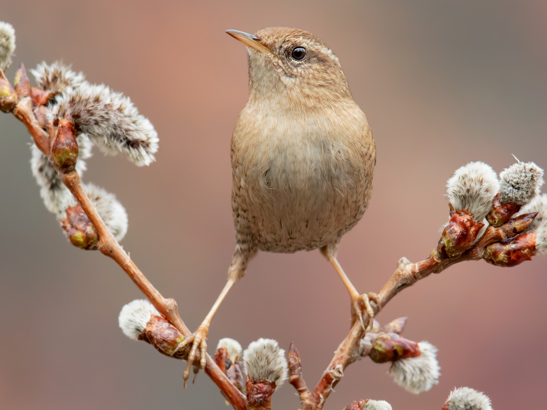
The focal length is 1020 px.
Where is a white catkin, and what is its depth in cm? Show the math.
Position in the image: (110, 122)
Opposite edges: (64, 91), (156, 151)
Apparent size = √((156 - 64)² + (151 - 91)²) = 110 px
True size ≈ 2.8 cm
Distance = focal length · true size / apparent size = 1020 · 2.8 / 110 = 26.0 cm
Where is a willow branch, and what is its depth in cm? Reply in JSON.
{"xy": [126, 260], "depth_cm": 26.0}
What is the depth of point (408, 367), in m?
0.27
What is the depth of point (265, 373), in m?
0.25
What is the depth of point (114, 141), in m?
0.27
